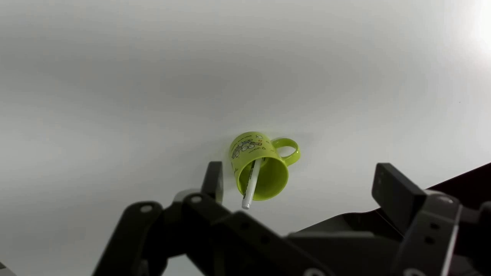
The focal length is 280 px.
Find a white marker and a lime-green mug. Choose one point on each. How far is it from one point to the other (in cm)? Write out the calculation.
White marker: pixel (256, 163), depth: about 47.2 cm
Lime-green mug: pixel (251, 147), depth: about 46.0 cm
Offset across the image: about 2.9 cm
Depth offset = 47.2 - 46.0 = 1.2 cm
Total distance = sqrt(offset across the image^2 + depth offset^2) = sqrt(2.9^2 + 1.2^2) = 3.1 cm
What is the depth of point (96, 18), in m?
0.386
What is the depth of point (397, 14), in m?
0.472
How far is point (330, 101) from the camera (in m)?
0.519
